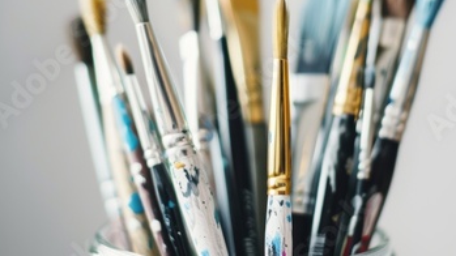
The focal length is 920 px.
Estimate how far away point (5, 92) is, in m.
0.348
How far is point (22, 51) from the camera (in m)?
0.348
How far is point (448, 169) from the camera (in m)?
0.349
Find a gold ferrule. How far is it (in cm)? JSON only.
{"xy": [244, 48], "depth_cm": 32.1}
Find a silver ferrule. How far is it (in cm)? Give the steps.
Location: (161, 84)
Edge pixels: (143, 22), (175, 132)
Size in pixels = √((175 - 143)² + (132 - 22)²) = 115 px
True size ≈ 3.5 cm
Distance from the camera = focal length × true size / size in pixels = 920 × 3.5 / 115 = 28.0 cm
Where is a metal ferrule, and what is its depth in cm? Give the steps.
Location: (280, 132)
Edge pixels: (278, 193), (280, 59)
Size in pixels = √((280 - 278)² + (193 - 59)²) = 134 px
True size ≈ 4.1 cm
Distance from the camera = focal length × true size / size in pixels = 920 × 4.1 / 134 = 28.1 cm
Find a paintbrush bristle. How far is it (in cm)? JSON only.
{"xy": [322, 25], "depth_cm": 32.2}
